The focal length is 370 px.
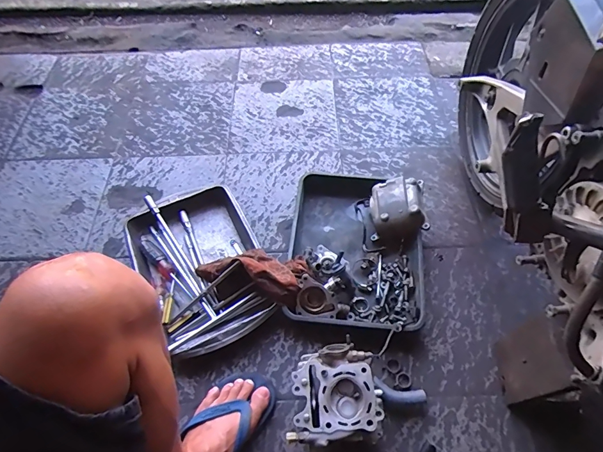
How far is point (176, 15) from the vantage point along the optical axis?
1429 mm

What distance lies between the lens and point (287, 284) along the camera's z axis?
2.280 ft

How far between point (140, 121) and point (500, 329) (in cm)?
102.4

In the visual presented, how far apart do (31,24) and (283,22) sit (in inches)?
35.87

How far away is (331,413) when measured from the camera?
0.566 metres

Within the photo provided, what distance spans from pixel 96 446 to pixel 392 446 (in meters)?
0.479

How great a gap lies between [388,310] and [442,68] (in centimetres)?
79.8

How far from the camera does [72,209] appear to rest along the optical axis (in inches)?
34.57

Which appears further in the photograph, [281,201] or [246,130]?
[246,130]

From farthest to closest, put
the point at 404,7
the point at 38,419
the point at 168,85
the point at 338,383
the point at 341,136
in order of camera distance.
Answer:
the point at 404,7 > the point at 168,85 > the point at 341,136 > the point at 338,383 > the point at 38,419

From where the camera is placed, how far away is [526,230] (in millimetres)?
339

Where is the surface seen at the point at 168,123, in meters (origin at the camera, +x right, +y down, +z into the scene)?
(-0.372, -0.284, 1.039)

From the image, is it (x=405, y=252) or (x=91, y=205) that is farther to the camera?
(x=91, y=205)

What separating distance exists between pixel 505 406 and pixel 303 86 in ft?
3.040

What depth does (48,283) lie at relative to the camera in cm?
29.4

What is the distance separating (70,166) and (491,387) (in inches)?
41.78

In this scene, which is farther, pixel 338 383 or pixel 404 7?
pixel 404 7

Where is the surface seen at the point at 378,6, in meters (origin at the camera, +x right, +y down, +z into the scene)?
(0.292, -0.829, 1.410)

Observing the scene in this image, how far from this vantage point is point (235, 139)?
1002mm

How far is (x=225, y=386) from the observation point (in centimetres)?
65.2

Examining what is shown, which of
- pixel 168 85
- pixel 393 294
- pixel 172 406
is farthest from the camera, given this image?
pixel 168 85

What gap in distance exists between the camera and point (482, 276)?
2.565ft

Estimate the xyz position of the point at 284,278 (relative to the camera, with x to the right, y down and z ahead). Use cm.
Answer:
(-3.2, 9.9, 69.8)
